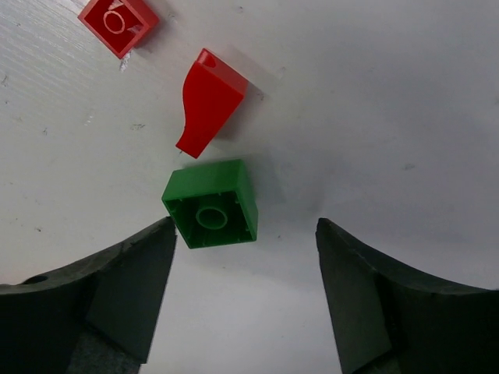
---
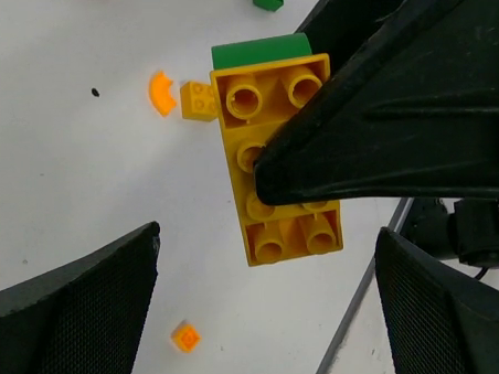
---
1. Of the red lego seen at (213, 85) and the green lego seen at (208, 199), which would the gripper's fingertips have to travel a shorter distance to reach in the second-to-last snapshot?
the green lego
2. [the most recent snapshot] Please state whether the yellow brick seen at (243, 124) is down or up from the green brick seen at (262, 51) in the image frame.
down
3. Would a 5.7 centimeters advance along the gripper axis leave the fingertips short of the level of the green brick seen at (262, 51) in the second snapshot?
no
